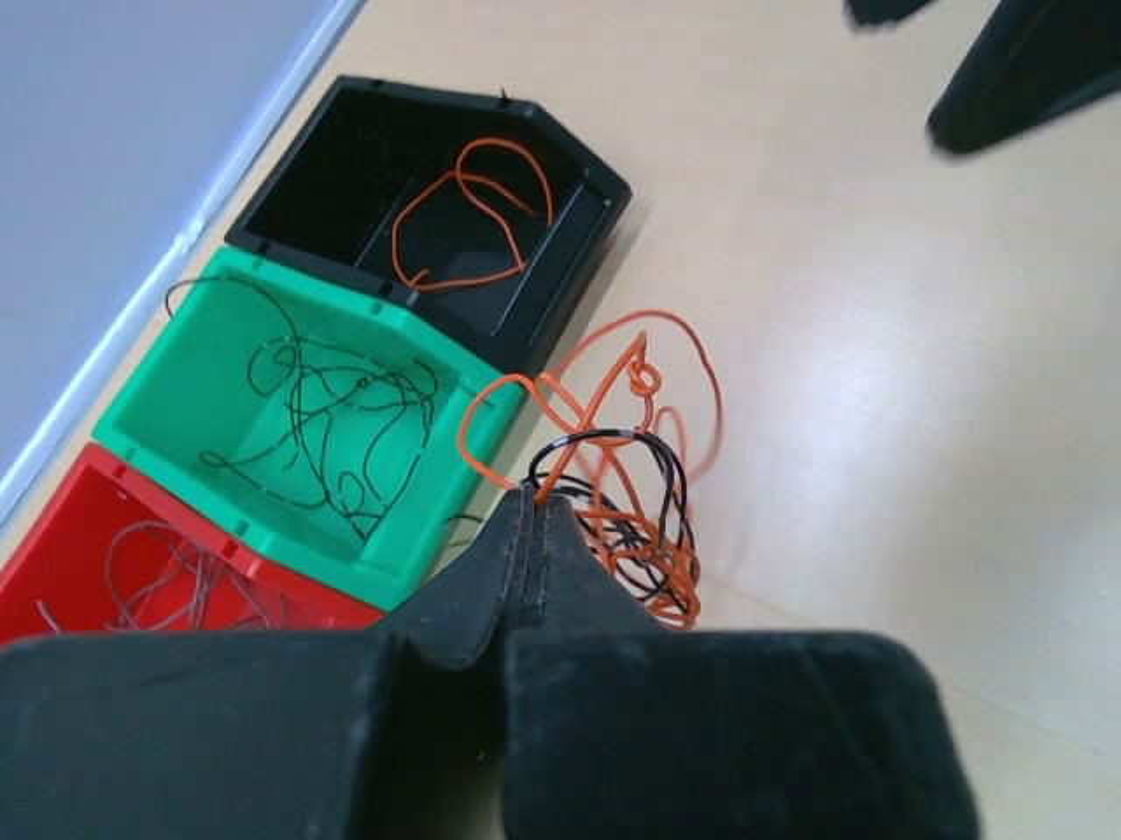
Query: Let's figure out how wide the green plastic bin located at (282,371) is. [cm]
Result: About 12 cm.
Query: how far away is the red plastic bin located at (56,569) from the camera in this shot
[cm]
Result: Around 33 cm.
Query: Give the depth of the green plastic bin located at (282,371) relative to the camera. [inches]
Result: About 16 in.
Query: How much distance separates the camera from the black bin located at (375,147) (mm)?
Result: The black bin located at (375,147) sits about 418 mm away.
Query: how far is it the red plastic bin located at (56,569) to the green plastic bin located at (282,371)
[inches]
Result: roughly 6 in
